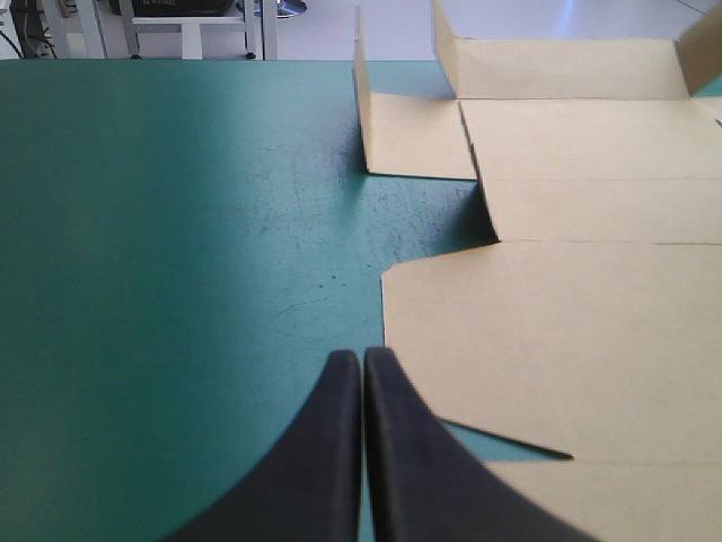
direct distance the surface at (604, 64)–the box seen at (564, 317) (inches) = 18.3
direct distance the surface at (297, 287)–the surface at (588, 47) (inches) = 21.8
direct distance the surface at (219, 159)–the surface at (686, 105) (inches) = 22.4
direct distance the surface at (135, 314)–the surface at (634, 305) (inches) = 13.6
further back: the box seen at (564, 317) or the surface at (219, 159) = surface at (219, 159)
